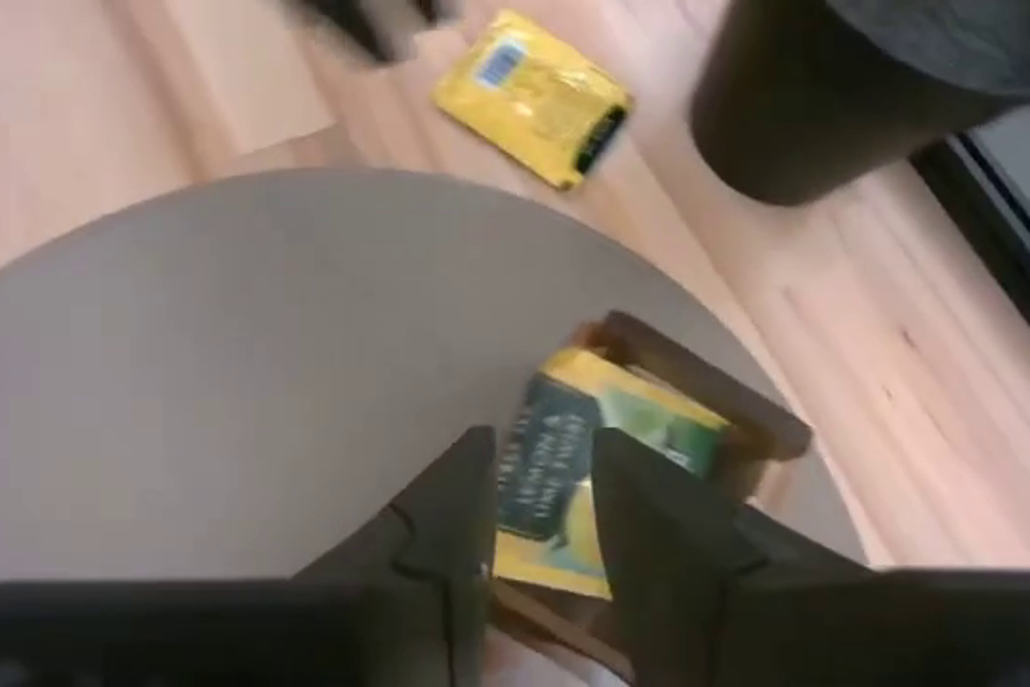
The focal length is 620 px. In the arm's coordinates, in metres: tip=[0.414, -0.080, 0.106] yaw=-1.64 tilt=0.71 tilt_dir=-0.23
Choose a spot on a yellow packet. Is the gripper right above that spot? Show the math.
Yellow packet: pixel (531, 90)
Spot straight below the gripper: (477, 509)
Error right in the picture ≈ 0.021 m
Error up in the picture ≈ 0.178 m
Picture right, in the arm's axes = (cos(yaw), sin(yaw)) = (cos(-1.64), sin(-1.64)) = (-0.069, -0.998)
Picture up, in the arm's axes = (-sin(yaw), cos(yaw)) = (0.998, -0.069)
Move = error right × picture right + error up × picture up = 0.021 × (-0.069, -0.998) + 0.178 × (0.998, -0.069) = (0.176, -0.033) m
New position = tip + move = (0.414, -0.080) + (0.176, -0.033) = (0.590, -0.113) m
Distance to move = √(0.176² + (-0.033)²) = 0.179 m
Lined up (within 0.02 m)? 0.179 ≥ 0.02, so no
